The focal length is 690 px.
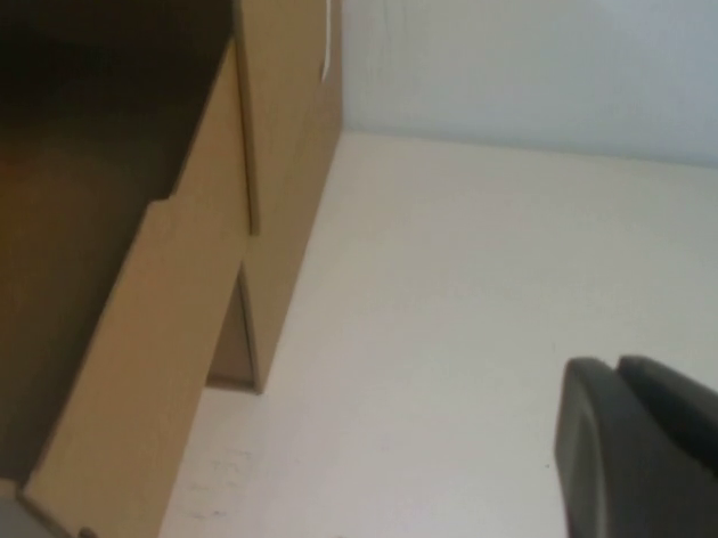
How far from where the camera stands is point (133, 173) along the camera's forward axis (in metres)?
0.434

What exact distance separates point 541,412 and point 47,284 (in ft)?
1.085

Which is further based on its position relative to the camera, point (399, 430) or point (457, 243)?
point (457, 243)

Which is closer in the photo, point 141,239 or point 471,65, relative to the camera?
point 141,239

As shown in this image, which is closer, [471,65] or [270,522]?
[270,522]

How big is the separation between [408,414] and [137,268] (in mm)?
283

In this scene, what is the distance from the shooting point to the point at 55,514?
8.04 inches

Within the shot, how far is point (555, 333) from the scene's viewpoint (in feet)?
1.772

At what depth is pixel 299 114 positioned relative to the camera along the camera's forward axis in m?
0.481

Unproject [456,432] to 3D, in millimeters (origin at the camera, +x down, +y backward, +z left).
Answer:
(113, -474, -67)

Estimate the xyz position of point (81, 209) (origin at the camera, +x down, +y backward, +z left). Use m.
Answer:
(-0.036, -0.412, 0.166)

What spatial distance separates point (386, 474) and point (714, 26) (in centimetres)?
49.4

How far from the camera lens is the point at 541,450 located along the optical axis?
1.521 feet

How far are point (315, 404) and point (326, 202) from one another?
233 mm

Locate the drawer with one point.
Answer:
(140, 337)

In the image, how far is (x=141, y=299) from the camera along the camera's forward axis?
25.4 cm

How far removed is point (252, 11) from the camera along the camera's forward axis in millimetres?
336

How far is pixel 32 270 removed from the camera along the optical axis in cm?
37.8
